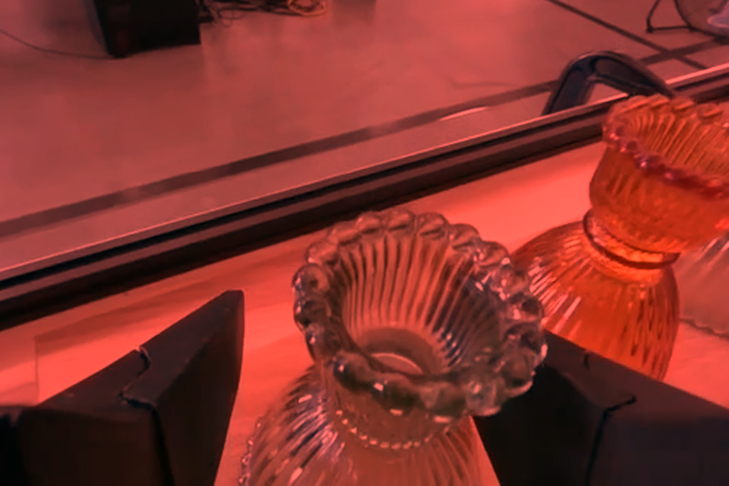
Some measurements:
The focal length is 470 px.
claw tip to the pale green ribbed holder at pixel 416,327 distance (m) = 0.029
